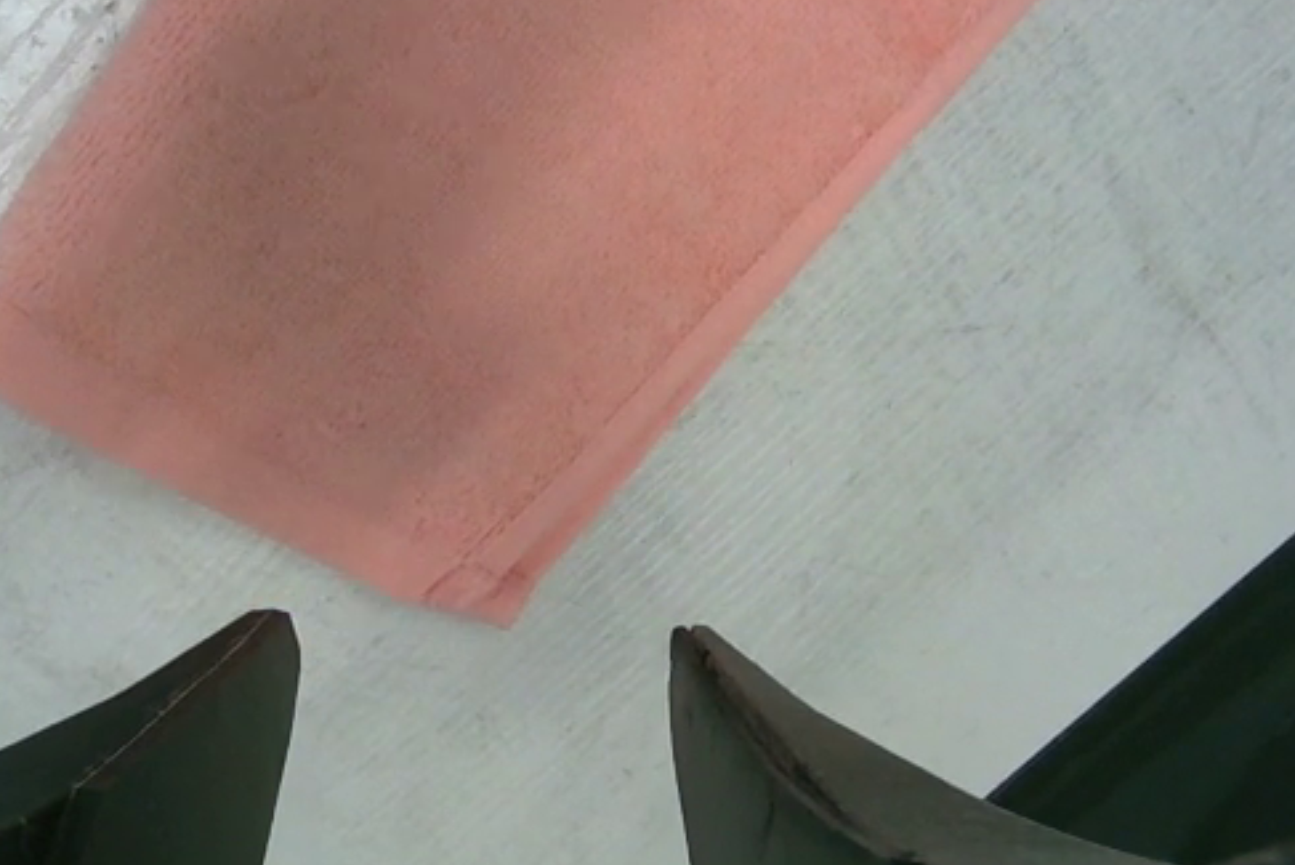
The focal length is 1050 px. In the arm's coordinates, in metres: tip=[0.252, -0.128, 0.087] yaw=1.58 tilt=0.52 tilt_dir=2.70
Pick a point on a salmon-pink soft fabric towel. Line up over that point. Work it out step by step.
Salmon-pink soft fabric towel: at (450, 163)
Where the gripper would land: (406, 460)
Error right in the image ≈ 0.010 m
Error up in the image ≈ 0.058 m
Image right, in the arm's axes = (cos(yaw), sin(yaw)) = (cos(1.58), sin(1.58)) = (-0.009, 1.000)
Image up, in the arm's axes = (-sin(yaw), cos(yaw)) = (-1.000, -0.009)
Move = error right × image right + error up × image up = 0.010 × (-0.009, 1.000) + 0.058 × (-1.000, -0.009) = (-0.058, 0.009) m
Target = tip + move = (0.252, -0.128) + (-0.058, 0.009) = (0.194, -0.119) m
Distance to move = √((-0.058)² + 0.009²) = 0.059 m
Lined up before moving (within 0.02 m)? 0.059 ≥ 0.02, so no
